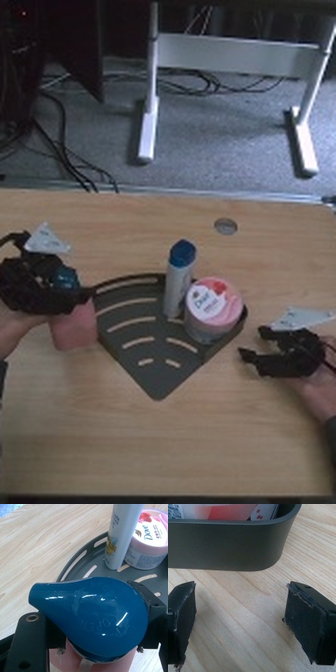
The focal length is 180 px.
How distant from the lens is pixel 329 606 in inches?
2.84

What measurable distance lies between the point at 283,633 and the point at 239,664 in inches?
1.21

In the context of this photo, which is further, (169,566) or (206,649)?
(169,566)

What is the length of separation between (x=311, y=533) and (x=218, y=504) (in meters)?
0.092

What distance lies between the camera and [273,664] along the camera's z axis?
0.098m

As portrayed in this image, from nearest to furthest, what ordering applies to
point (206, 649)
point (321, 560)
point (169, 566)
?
point (206, 649), point (169, 566), point (321, 560)

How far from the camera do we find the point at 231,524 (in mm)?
89

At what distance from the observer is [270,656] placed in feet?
0.327

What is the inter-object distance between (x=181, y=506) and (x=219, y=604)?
59 millimetres

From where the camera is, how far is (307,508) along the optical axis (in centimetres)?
16.8

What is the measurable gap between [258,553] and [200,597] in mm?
46

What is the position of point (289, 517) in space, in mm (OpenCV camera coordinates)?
(19, -37, 98)

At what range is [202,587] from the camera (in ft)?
0.378

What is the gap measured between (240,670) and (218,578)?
0.059 meters

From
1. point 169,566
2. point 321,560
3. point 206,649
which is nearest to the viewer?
point 206,649

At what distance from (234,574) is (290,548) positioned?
4.9 centimetres

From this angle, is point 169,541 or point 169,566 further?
point 169,566

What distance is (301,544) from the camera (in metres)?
0.144

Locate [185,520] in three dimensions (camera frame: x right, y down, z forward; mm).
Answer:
(-34, -35, 87)

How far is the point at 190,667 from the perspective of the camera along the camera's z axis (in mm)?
91

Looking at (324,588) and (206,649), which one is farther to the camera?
(324,588)

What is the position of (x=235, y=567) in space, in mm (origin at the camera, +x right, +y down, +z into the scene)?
(-11, -14, 122)

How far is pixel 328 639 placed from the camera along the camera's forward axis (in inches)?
2.76
